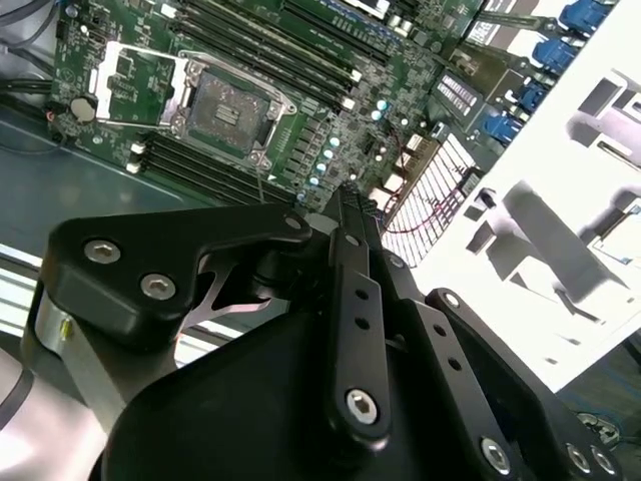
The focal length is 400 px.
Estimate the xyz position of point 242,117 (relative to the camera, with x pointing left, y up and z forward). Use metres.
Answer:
(0.065, 0.103, 0.338)

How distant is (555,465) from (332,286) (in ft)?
0.182

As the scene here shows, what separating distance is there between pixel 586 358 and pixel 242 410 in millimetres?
583

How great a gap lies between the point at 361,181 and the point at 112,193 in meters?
0.217

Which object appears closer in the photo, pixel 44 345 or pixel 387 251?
pixel 44 345

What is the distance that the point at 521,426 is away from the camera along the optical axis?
86mm

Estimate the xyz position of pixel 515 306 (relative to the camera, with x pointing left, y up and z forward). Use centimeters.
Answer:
(-23.1, -7.9, 46.4)

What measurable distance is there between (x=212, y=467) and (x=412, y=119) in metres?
0.324

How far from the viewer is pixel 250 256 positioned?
102 mm

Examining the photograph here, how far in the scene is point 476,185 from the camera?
207 millimetres

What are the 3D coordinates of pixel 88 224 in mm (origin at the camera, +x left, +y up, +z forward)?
(45, 3, 78)

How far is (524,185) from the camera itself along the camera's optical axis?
378 mm

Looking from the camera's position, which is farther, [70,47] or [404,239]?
[70,47]

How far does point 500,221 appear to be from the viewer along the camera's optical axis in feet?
1.311

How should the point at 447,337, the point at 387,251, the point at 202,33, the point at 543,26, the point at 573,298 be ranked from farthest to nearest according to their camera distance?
the point at 202,33 > the point at 573,298 > the point at 543,26 > the point at 387,251 > the point at 447,337

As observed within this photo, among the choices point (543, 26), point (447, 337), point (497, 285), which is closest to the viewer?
point (447, 337)

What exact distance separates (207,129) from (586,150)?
0.339m

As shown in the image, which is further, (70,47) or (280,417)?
(70,47)

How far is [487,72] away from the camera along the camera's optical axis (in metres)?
0.233

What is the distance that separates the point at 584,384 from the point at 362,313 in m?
2.136

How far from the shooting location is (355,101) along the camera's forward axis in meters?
0.328

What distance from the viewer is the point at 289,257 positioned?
0.108 metres

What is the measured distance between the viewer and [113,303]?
6.7cm
